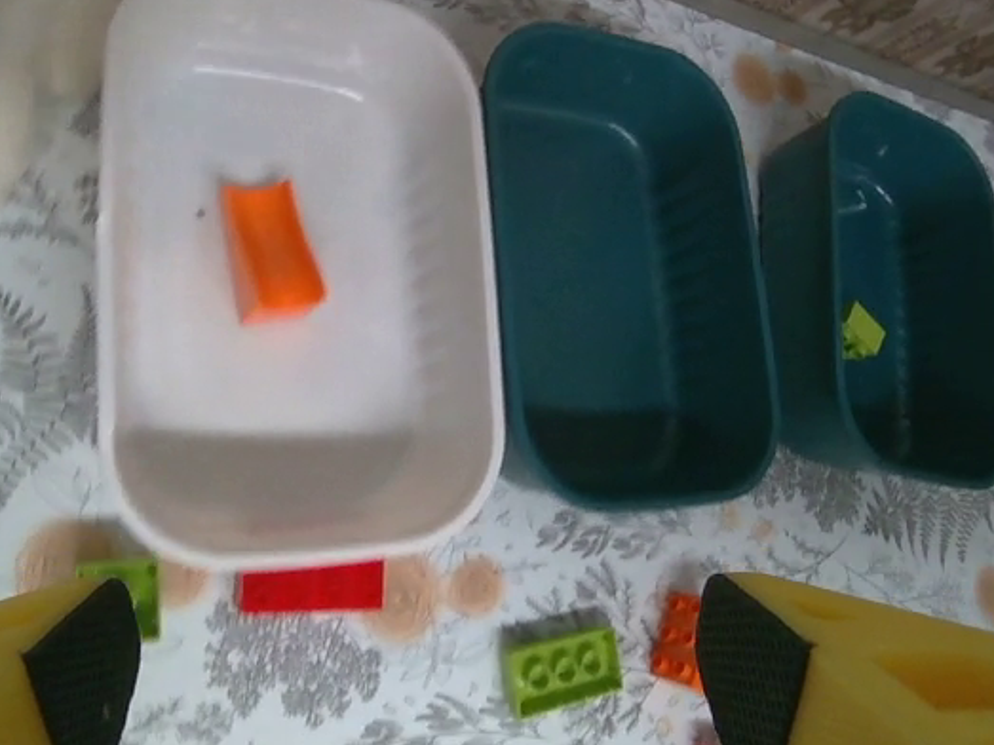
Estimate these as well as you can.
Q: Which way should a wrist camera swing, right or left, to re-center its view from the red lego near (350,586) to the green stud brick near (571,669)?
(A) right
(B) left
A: (A) right
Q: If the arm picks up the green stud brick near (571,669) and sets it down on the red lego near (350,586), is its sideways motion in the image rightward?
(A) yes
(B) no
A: (B) no
